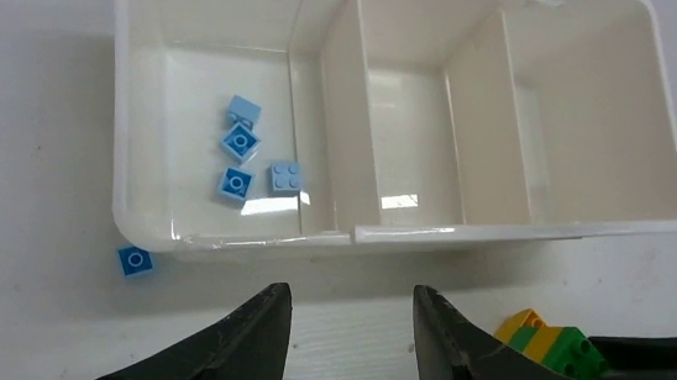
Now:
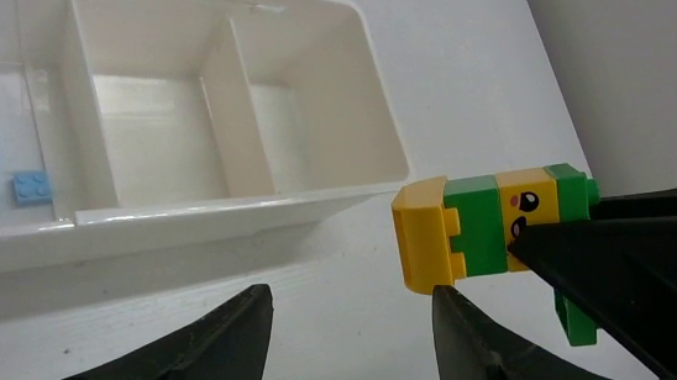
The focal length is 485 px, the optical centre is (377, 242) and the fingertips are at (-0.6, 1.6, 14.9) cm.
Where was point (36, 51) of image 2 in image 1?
[302, 39]
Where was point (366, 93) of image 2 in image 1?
[642, 107]
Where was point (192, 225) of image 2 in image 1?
[442, 243]
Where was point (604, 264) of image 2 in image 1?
out of view
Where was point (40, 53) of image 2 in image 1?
[304, 42]
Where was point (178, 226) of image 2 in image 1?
[429, 243]
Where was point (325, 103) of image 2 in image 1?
[578, 112]
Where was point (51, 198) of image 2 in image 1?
[300, 190]
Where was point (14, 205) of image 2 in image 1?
[269, 194]
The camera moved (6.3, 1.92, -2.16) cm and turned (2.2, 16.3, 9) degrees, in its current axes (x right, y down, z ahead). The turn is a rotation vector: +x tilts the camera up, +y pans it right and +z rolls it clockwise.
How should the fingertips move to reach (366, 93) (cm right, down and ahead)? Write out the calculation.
In image 1: (642, 107)
Lens distortion: small
With the camera's turn undone = (642, 107) rotated by (-2.2, -16.3, -9) degrees = (462, 113)
Disparity in x = 462 - 366 = 96 px
Pixels from centre = 462 - 377 = 85 px
Depth = (focal length * move right - pixels from centre * move ahead) / disparity = (485 * 6.3 - 85 * (-2.16)) / 96 = (3055.5 - (-183.6)) / 96 = 3239.1 / 96 = 33.7 cm
Right of the camera = (x - centre x) * depth / focal length = (366 - 377) * 33.7 / 485 = -0.8 cm
Down from the camera = (y - centre y) * depth / focal length = (93 - 242) * 33.7 / 485 = -10.4 cm
Offset = (right, down, depth) - fingertips = (-0.8, -10.4, 33.7) - (-0.6, 1.6, 14.9) = (-0.2, -12.0, 18.8) cm
Would the fingertips close on that exact spot? no
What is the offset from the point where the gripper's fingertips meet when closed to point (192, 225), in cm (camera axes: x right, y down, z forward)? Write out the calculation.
In image 1: (442, 243)
Lens distortion: small
With the camera's turn undone = (442, 243) rotated by (-2.2, -16.3, -9) degrees = (304, 262)
Disparity in x = 304 - 192 = 112 px
Pixels from centre = 304 - 377 = -73 px
Depth = (focal length * move right - pixels from centre * move ahead) / disparity = (485 * 6.3 - (-73) * (-2.16)) / 112 = (3055.5 - 157.68) / 112 = 2897.82 / 112 = 25.9 cm
Right of the camera ~ -10.0 cm
Down from the camera ~ -1.0 cm
Offset = (right, down, depth) - fingertips = (-10.0, -1.0, 25.9) - (-0.6, 1.6, 14.9) = (-9.4, -2.6, 11.0) cm
Would the fingertips close on that exact spot? no
